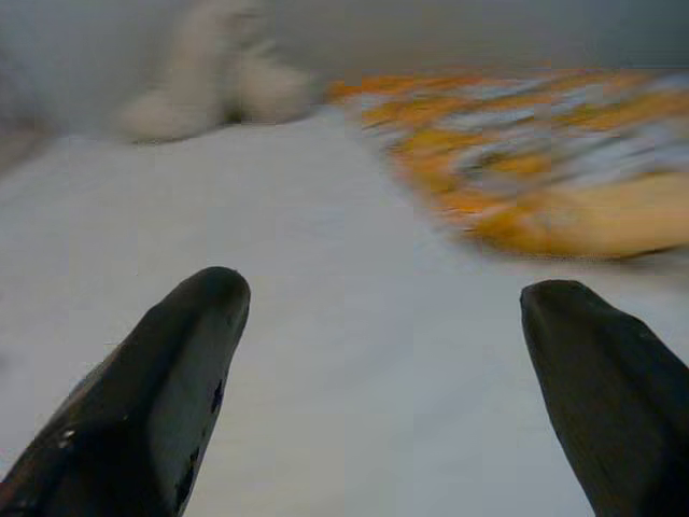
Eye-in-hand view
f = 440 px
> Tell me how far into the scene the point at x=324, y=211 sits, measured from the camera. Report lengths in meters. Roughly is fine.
That's 0.59 meters.
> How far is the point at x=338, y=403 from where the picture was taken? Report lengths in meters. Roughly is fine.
Somewhere near 0.31 meters.
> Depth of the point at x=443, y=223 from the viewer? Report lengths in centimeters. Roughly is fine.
Looks like 51 centimeters.
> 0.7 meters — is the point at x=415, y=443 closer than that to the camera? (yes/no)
yes
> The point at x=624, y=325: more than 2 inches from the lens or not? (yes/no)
yes
